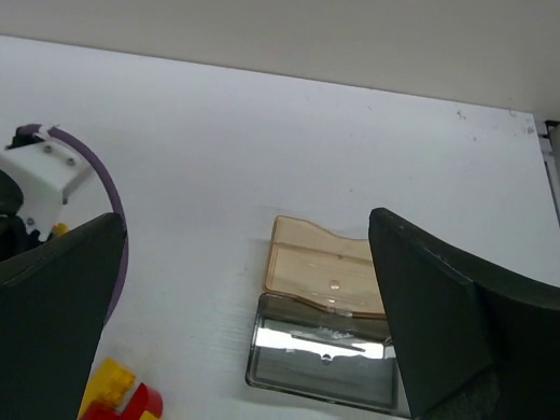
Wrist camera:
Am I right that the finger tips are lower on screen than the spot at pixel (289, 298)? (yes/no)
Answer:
no
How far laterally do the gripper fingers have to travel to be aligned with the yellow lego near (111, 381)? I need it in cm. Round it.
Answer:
13 cm to the left
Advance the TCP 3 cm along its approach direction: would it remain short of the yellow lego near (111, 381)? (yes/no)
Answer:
no
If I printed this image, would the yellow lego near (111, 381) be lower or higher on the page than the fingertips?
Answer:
lower
